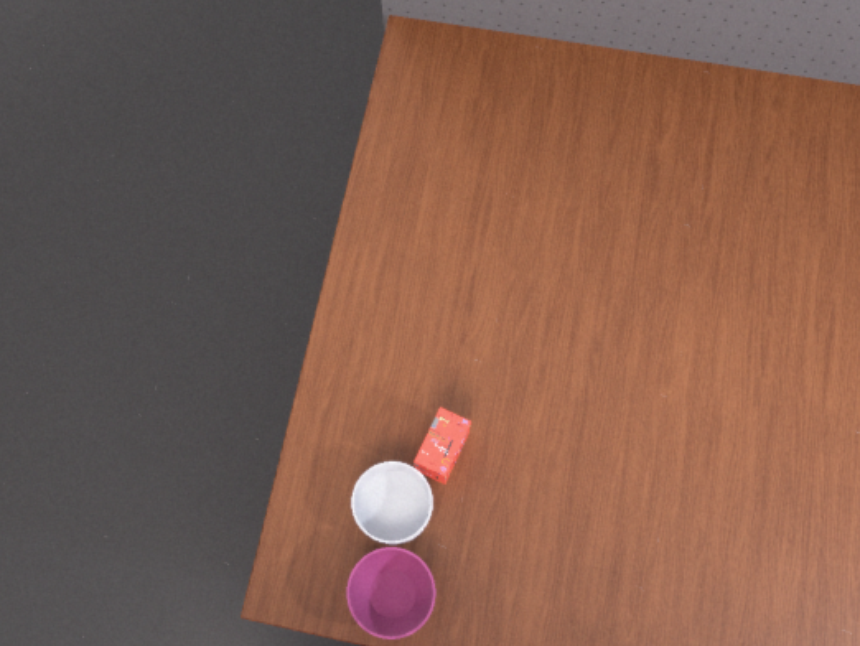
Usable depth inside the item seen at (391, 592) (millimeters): 53
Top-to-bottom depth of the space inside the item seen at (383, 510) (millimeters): 43
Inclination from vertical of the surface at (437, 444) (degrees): 90
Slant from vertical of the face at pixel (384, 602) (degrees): 89
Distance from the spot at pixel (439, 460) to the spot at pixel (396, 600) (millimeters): 189
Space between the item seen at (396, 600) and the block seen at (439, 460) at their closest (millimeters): 101
